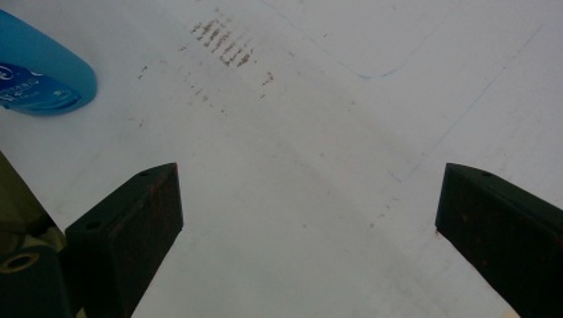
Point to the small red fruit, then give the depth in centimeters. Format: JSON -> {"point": null, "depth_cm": null}
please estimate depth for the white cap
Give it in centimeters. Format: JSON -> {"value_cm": null}
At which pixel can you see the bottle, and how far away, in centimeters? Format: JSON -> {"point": [40, 73], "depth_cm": 26.1}
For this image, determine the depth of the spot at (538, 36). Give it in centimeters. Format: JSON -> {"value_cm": 29.0}
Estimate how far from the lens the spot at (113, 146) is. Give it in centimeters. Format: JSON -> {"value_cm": 30.2}
